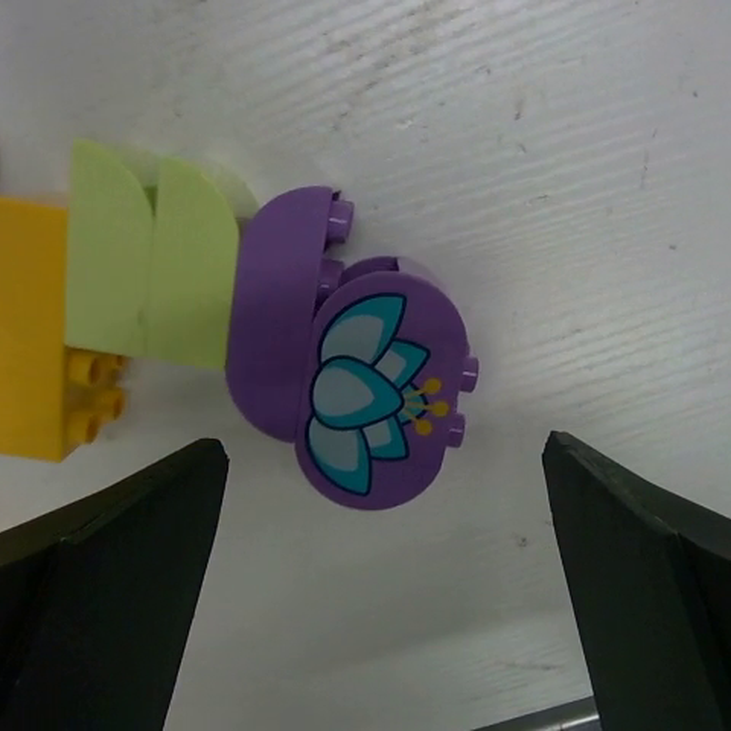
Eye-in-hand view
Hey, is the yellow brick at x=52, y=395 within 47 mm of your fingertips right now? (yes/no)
no
